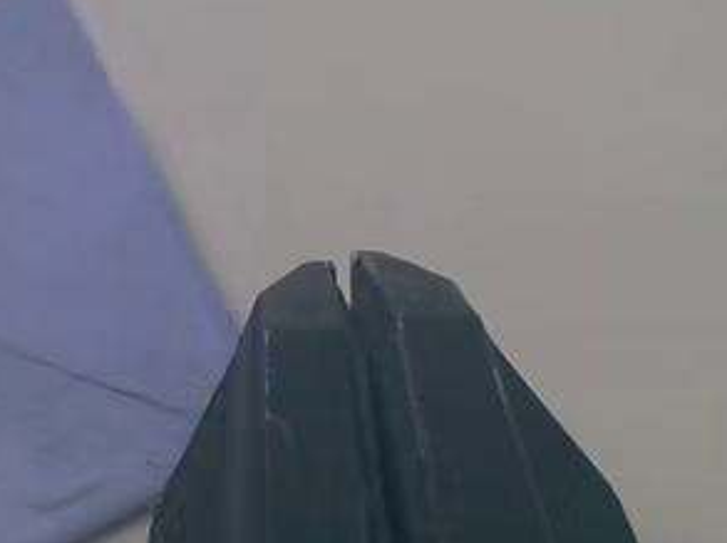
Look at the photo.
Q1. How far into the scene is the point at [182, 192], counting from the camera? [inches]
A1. 4.7 in

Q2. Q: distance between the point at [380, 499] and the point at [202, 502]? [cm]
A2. 1.2 cm

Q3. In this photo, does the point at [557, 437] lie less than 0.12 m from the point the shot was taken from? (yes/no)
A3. yes

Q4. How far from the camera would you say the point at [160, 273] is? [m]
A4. 0.112 m

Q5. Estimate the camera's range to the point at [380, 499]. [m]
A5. 0.066 m

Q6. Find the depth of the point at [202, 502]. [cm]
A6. 6.7 cm

